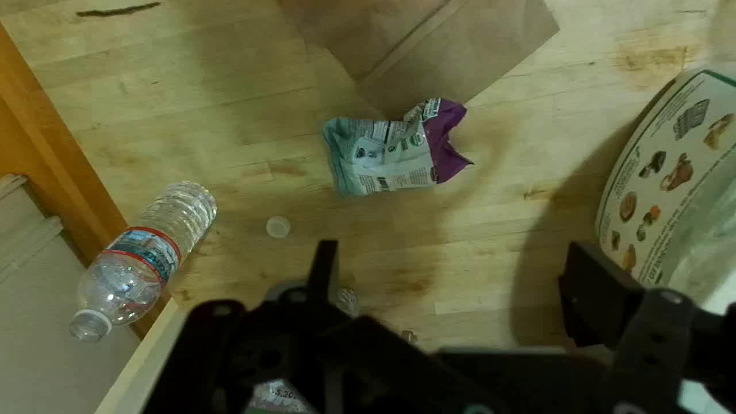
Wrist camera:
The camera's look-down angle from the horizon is 57°.
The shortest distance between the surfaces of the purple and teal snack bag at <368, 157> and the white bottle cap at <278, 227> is 0.104 m.
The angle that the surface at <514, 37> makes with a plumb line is 89°.
